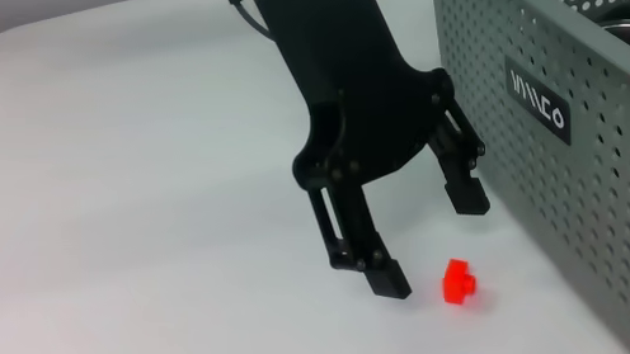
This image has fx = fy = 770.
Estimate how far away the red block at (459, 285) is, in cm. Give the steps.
Real size ≈ 2.2 cm
Opposite edges: (459, 259), (459, 305)
Size in the image = 305 - 259 = 46 px
Distance = focal length · real size / size in the image = 770 · 2.2 / 46 = 36.8 cm
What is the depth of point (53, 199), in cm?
50.4
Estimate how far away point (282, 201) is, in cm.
47.2
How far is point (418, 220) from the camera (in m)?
0.441
